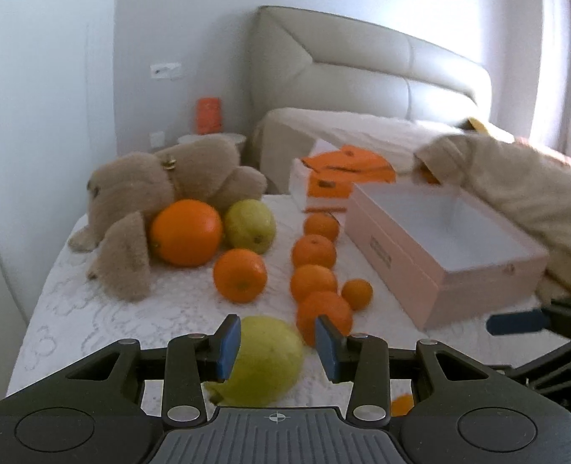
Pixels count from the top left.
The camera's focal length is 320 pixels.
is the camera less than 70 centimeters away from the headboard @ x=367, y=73 no
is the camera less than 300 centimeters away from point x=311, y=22 yes
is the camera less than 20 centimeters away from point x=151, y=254 no
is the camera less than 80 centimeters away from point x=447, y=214 yes
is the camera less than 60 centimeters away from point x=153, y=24 no
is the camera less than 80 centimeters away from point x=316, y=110 no
